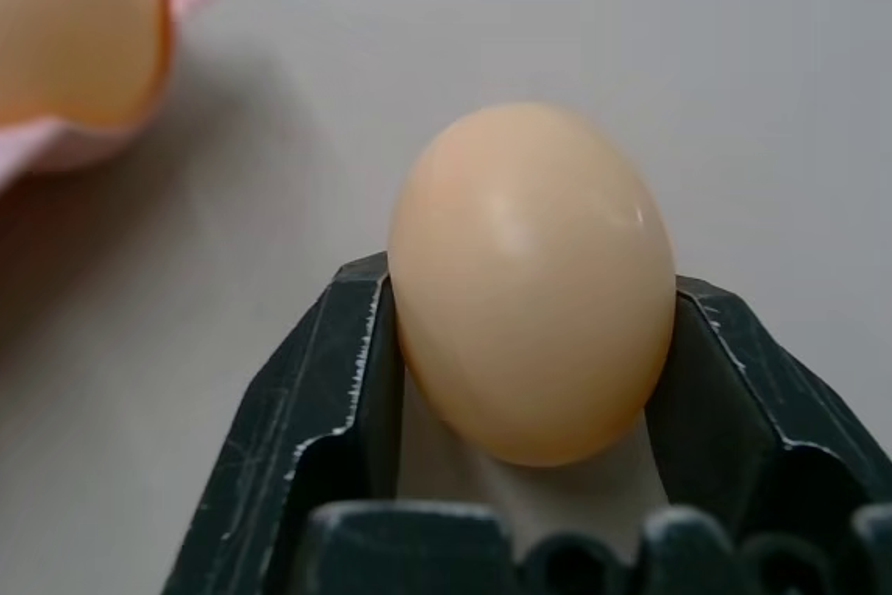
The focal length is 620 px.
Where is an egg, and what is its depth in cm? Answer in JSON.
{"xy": [531, 260], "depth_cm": 7.2}
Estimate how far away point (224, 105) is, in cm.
12.5
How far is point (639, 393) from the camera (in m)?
0.077
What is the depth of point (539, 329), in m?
0.071
